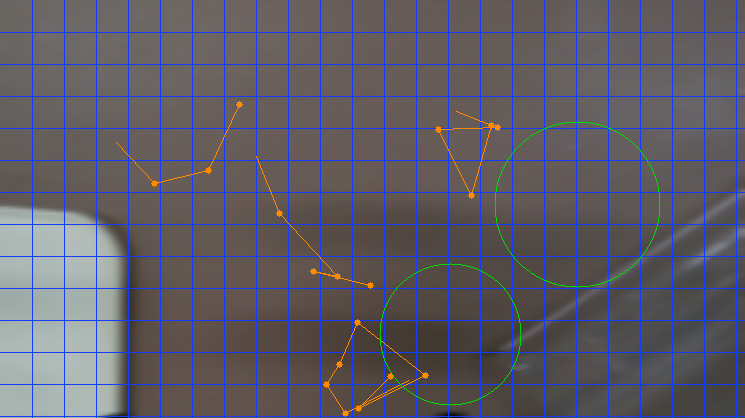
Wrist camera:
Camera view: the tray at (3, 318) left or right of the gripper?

left

